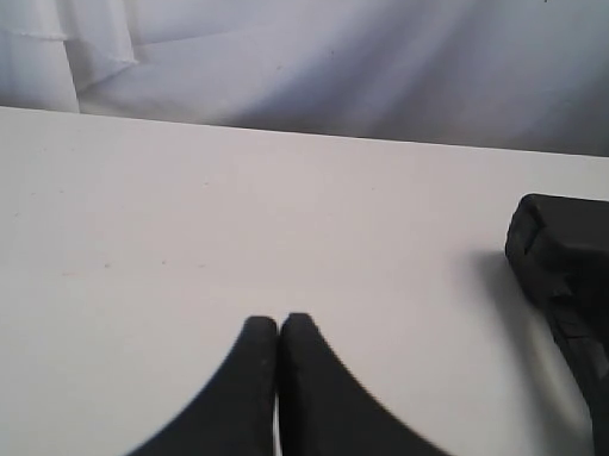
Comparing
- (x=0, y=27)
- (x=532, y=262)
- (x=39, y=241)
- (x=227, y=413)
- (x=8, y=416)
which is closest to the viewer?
(x=227, y=413)

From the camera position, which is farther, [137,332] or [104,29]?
[104,29]

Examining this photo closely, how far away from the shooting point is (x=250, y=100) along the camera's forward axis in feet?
2.77

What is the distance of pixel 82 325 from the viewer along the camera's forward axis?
1.282 feet

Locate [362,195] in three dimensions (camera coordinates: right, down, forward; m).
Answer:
(0.057, -0.031, 0.572)

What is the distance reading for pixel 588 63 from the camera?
32.49 inches

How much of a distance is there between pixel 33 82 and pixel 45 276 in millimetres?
453

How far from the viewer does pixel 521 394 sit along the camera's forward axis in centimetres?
37.5

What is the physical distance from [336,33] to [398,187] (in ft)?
1.00

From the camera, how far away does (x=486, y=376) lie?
385mm

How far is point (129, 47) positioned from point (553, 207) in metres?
0.61

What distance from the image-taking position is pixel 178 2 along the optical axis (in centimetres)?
79.3

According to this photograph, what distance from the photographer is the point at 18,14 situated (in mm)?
730

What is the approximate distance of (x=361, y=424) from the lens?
77 millimetres

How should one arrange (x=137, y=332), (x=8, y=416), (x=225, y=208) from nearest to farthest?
(x=8, y=416) < (x=137, y=332) < (x=225, y=208)

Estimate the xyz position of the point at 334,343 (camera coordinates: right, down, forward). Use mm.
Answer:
(20, 78, 397)

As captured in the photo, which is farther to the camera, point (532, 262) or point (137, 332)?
point (532, 262)

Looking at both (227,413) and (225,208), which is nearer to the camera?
(227,413)

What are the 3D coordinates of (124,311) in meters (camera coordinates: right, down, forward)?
(-0.126, 0.058, 0.407)

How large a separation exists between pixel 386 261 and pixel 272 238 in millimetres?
97

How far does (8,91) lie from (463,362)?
704mm

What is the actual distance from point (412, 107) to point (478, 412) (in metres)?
0.58

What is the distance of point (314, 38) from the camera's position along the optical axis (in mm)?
800
